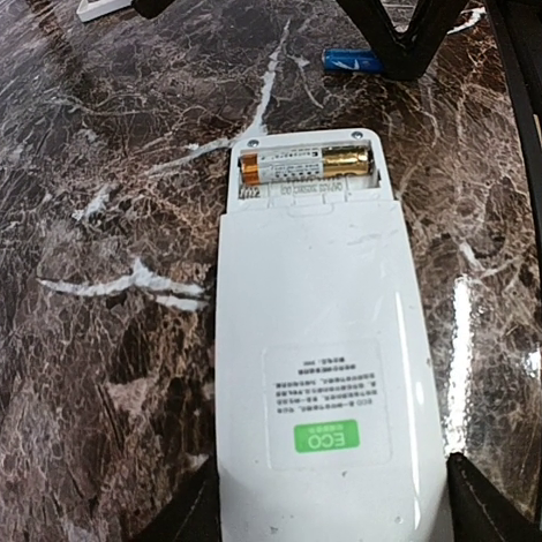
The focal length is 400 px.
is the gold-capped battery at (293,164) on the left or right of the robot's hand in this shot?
Left.

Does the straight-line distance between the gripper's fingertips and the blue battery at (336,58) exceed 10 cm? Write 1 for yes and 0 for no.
1

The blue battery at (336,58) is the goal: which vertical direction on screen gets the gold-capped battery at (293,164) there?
Up.

